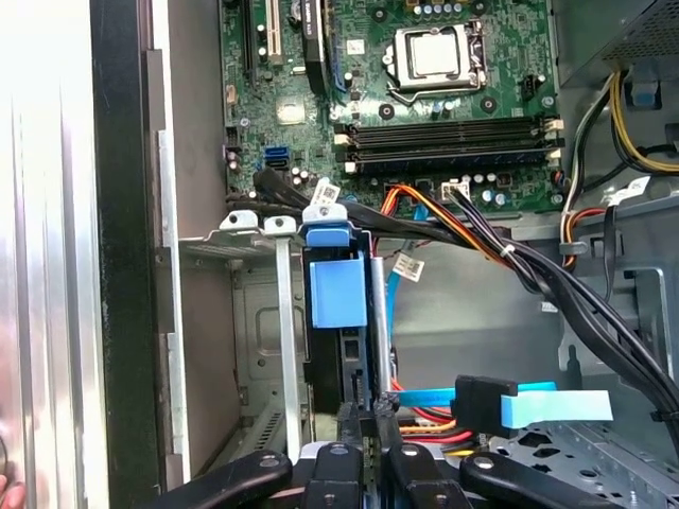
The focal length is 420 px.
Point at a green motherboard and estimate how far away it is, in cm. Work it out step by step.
Pixel: (272, 108)
Edge pixels: (225, 106), (556, 106)
Span in the image = 556 - 225 = 331 px
Actual span ≈ 24.6 cm
Depth = focal length × actual span / span in the image = 420 × 24.6 / 331 = 31.2 cm
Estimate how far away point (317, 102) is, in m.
0.313
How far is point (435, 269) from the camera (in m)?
0.324
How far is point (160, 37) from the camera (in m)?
0.161
